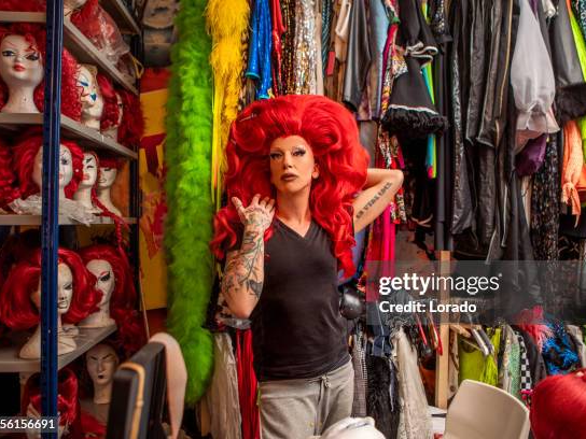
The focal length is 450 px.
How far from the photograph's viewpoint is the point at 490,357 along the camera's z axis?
223 centimetres

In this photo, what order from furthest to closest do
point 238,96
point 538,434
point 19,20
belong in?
point 238,96
point 19,20
point 538,434

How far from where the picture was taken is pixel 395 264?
2.51 metres

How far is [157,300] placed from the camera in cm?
258

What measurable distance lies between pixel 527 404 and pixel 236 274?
1.79 metres

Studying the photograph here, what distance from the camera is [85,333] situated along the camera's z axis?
2106mm

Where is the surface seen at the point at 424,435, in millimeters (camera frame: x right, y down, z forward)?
(624, 1021, 2100)

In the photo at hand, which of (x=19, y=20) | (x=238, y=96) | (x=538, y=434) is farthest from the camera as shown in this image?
(x=238, y=96)

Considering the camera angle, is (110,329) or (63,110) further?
(110,329)

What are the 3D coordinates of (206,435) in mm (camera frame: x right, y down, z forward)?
(-424, 1060, 2216)

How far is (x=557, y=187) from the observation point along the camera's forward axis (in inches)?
89.1

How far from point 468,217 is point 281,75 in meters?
1.15

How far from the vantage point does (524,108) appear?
214 centimetres

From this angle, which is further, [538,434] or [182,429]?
[182,429]

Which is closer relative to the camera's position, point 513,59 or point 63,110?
point 63,110

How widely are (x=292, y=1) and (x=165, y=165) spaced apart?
1030 millimetres

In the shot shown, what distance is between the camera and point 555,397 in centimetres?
94

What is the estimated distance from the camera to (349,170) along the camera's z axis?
1.49 metres

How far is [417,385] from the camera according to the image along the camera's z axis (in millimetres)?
2158

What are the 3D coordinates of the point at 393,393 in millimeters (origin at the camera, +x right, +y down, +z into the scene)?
(478, 825, 2113)

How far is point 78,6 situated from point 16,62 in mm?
476

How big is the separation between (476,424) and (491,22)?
1908mm

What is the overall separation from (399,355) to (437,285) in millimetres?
467
